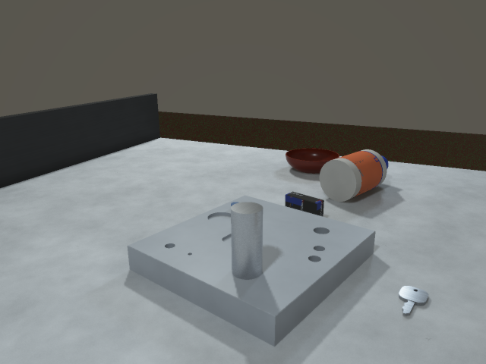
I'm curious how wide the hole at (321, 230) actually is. 18mm
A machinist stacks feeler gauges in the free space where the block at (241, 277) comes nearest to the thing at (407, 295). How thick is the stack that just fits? 51mm
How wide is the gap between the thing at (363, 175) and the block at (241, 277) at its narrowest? 124mm
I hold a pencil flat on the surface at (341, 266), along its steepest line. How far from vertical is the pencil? 1 deg
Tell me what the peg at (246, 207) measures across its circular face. 28mm
